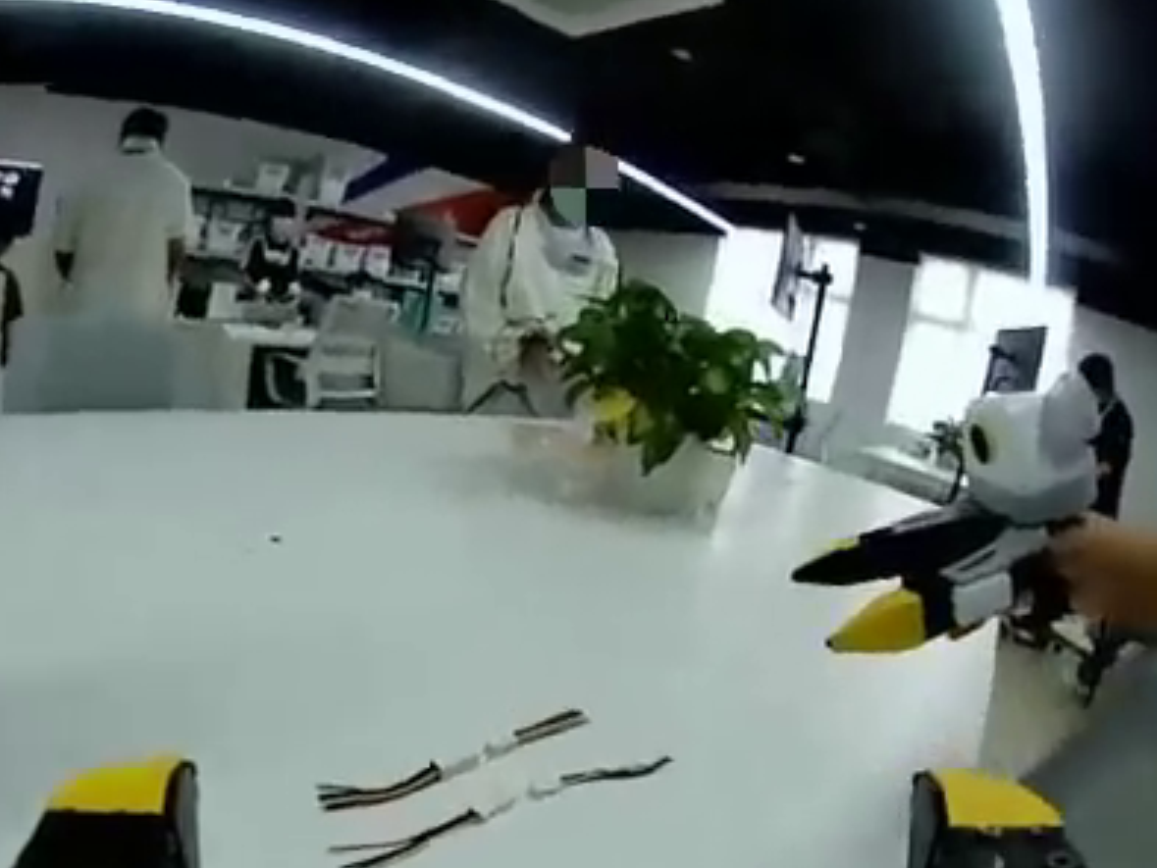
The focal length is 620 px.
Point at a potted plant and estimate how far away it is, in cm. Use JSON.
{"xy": [678, 389], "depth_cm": 85.4}
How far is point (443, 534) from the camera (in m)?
0.666
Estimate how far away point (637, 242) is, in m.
6.060
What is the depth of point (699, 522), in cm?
91.0
